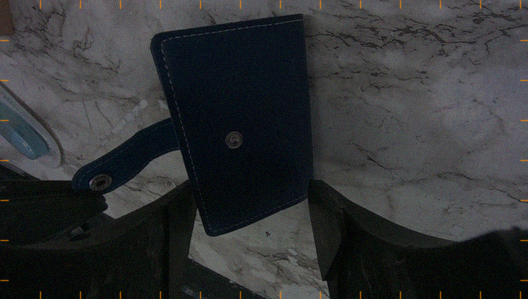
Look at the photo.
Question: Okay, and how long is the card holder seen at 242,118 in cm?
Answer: Approximately 10.3 cm

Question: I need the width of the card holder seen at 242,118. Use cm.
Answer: Approximately 7.1 cm

